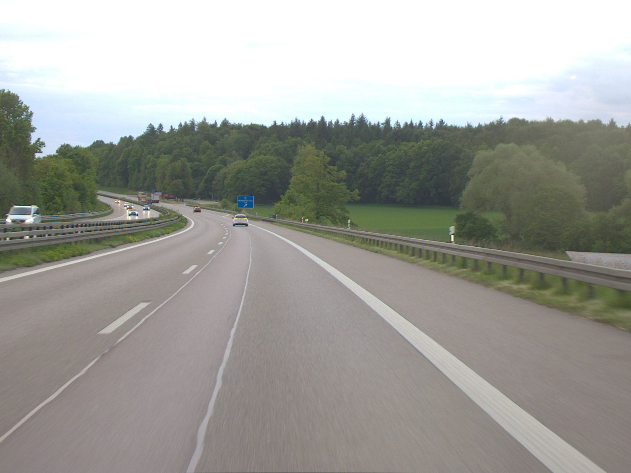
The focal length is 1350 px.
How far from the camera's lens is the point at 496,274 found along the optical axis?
31.5 meters

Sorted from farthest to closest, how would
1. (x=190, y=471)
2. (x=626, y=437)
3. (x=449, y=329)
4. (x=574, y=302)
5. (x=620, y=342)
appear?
1. (x=574, y=302)
2. (x=449, y=329)
3. (x=620, y=342)
4. (x=626, y=437)
5. (x=190, y=471)

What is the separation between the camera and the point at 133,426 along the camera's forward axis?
9547 mm

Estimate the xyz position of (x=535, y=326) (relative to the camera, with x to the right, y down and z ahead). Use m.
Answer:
(2.98, 1.21, 18.38)

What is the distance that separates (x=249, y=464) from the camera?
26.8 ft

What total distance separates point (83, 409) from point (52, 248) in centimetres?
3363

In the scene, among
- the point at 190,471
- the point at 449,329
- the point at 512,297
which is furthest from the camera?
the point at 512,297

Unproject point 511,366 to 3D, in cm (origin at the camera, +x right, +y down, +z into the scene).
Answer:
(195, 129, 1348)

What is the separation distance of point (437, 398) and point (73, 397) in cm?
297

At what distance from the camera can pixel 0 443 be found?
8.70 m

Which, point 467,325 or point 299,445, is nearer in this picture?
point 299,445

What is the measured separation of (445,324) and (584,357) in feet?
13.9

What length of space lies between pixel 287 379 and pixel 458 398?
5.93 feet

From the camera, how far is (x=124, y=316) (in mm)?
19250

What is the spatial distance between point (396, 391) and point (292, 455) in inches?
128

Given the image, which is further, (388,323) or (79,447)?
(388,323)

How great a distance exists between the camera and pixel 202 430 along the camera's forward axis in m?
9.44

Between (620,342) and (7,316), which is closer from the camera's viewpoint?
(620,342)

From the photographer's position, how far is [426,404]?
1076cm

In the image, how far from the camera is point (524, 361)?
13895mm

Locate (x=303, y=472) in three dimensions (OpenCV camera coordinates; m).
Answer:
(-0.07, 1.36, 7.85)

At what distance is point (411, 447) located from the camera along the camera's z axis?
875cm

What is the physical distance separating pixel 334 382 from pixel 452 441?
3.18m
